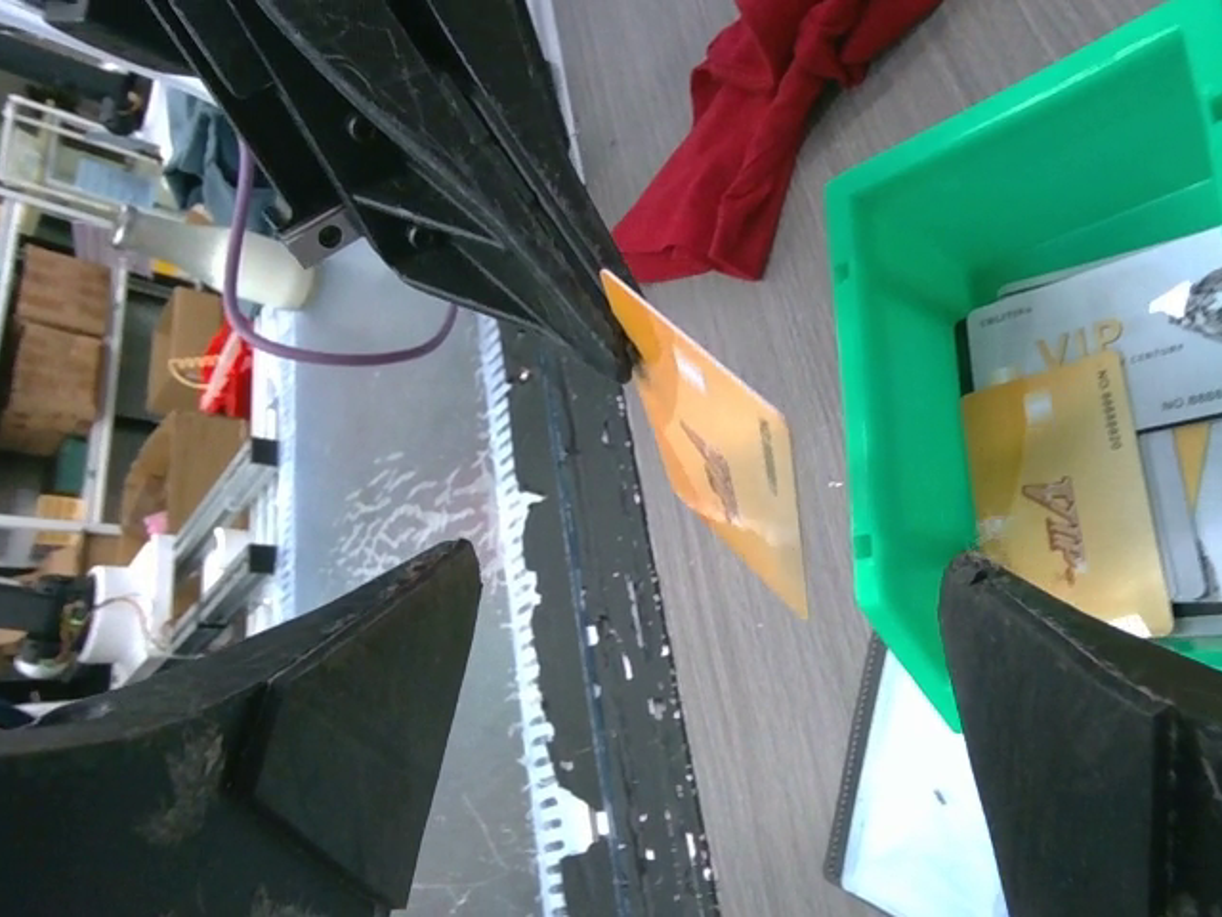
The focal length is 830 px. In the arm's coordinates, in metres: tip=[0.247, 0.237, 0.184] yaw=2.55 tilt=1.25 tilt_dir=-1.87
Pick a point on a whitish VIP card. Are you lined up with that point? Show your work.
Whitish VIP card: at (1150, 306)
Where the gripper would land if it went straight down: (1053, 625)
Offset right in the picture ≈ 0.050 m
Offset up in the picture ≈ 0.088 m
Picture right, in the arm's axes = (cos(yaw), sin(yaw)) = (cos(2.55), sin(2.55)) = (-0.830, 0.558)
Picture up, in the arm's axes = (-sin(yaw), cos(yaw)) = (-0.558, -0.830)
Move = offset right × picture right + offset up × picture up = 0.050 × (-0.830, 0.558) + 0.088 × (-0.558, -0.830) = (-0.091, -0.045) m
Target = tip + move = (0.247, 0.237) + (-0.091, -0.045) = (0.156, 0.192) m
Distance to move = √((-0.091)² + (-0.045)²) = 0.102 m
Lined up (within 0.02 m)? 0.102 ≥ 0.02, so no
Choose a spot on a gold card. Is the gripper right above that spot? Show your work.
Gold card: at (1054, 459)
Where the gripper would land if it went straight down: (1053, 625)
Offset right in the picture ≈ 0.017 m
Offset up in the picture ≈ 0.048 m
Picture right, in the arm's axes = (cos(yaw), sin(yaw)) = (cos(2.55), sin(2.55)) = (-0.830, 0.558)
Picture up, in the arm's axes = (-sin(yaw), cos(yaw)) = (-0.558, -0.830)
Move = offset right × picture right + offset up × picture up = 0.017 × (-0.830, 0.558) + 0.048 × (-0.558, -0.830) = (-0.041, -0.030) m
Target = tip + move = (0.247, 0.237) + (-0.041, -0.030) = (0.206, 0.207) m
Distance to move = √((-0.041)² + (-0.030)²) = 0.051 m
Lined up (within 0.02 m)? 0.051 ≥ 0.02, so no
